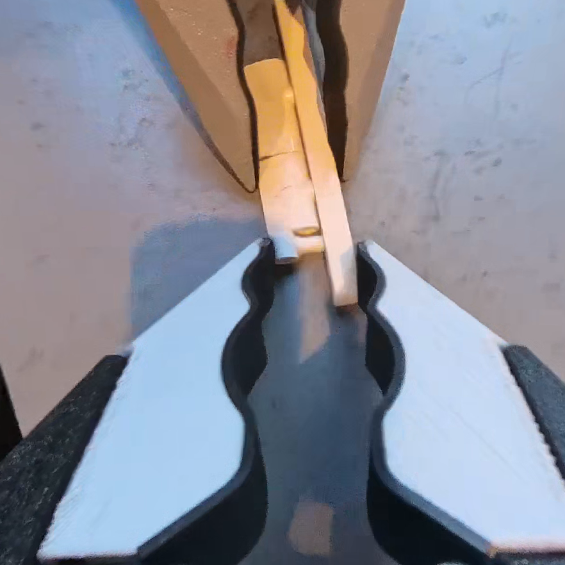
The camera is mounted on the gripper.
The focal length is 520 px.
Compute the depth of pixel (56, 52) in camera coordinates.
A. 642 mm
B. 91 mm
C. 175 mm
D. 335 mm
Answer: C
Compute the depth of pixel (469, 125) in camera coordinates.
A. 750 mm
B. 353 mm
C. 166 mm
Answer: C
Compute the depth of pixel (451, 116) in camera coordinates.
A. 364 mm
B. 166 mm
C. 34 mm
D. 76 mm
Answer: B
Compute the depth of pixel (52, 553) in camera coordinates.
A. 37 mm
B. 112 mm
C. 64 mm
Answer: C
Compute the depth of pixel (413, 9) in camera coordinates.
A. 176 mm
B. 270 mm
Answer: A
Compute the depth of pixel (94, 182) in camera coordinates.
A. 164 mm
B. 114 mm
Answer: A
